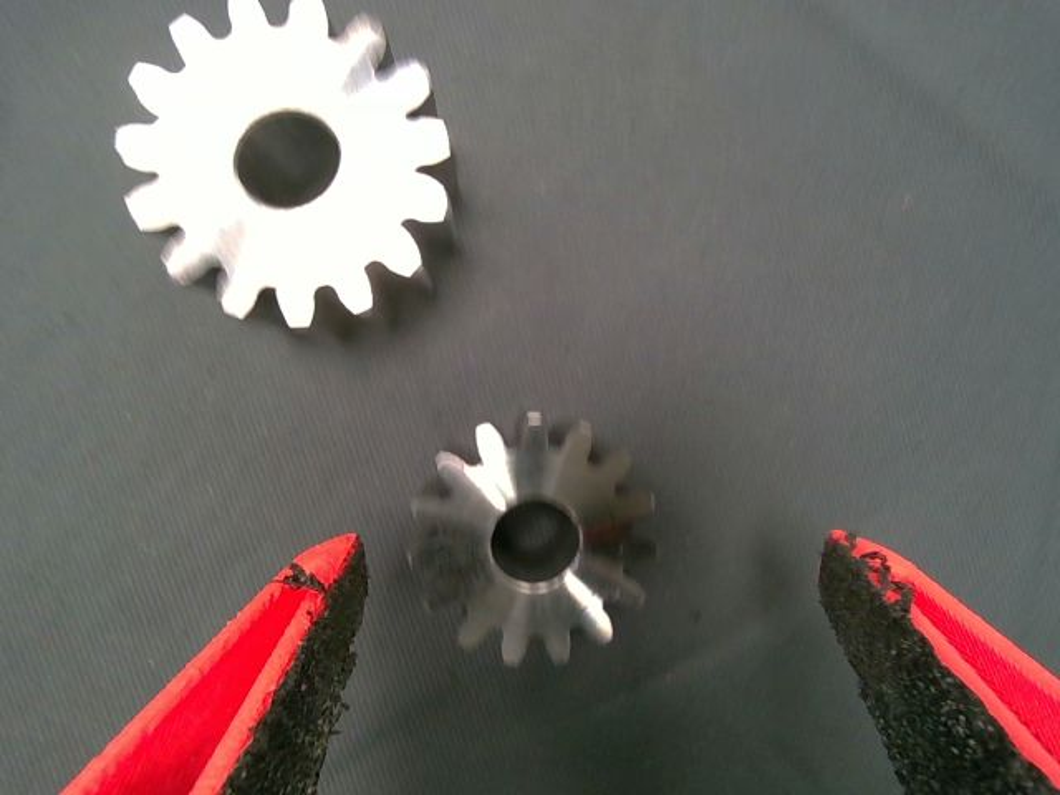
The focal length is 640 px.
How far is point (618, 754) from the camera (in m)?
0.130
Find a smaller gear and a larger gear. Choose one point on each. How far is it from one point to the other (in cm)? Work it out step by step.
Smaller gear: at (534, 537), depth ~ 11.8 cm
Larger gear: at (285, 164), depth ~ 10.4 cm
Gap across the image ~ 7.6 cm
Depth gap = 11.8 - 10.4 = 1.4 cm
Total distance = sqrt(gap across the image**2 + depth gap**2) = sqrt(7.6**2 + 1.4**2) = 7.7 cm
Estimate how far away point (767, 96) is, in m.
0.128
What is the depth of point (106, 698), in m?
0.122
